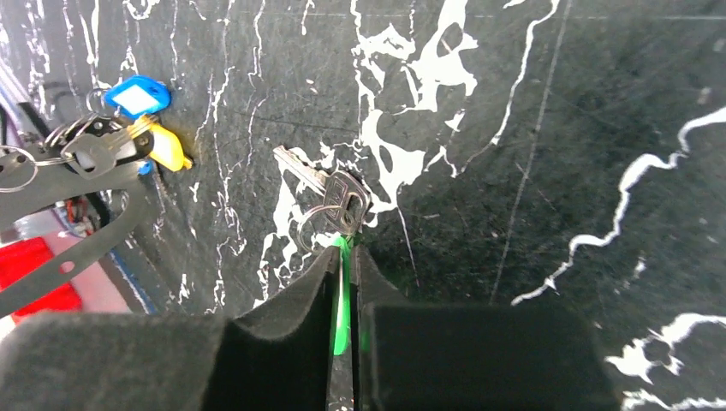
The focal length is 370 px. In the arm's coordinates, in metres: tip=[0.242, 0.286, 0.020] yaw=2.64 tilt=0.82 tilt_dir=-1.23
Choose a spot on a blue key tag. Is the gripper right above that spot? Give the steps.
Blue key tag: at (135, 96)
Going straight down, the gripper lands at: (355, 247)
Gap right in the image ~ -0.148 m
Gap up in the image ~ 0.055 m
Image right, in the arm's axes = (cos(yaw), sin(yaw)) = (cos(2.64), sin(2.64)) = (-0.877, 0.481)
Image up, in the arm's axes = (-sin(yaw), cos(yaw)) = (-0.481, -0.877)
Move = gap right * image right + gap up * image up = -0.148 * (-0.877, 0.481) + 0.055 * (-0.481, -0.877) = (0.103, -0.119) m
Target = tip + move = (0.242, 0.286) + (0.103, -0.119) = (0.345, 0.167) m
Distance to move = sqrt(0.103**2 + (-0.119)**2) = 0.157 m
Lined up (within 0.02 m)? 0.157 >= 0.02, so no
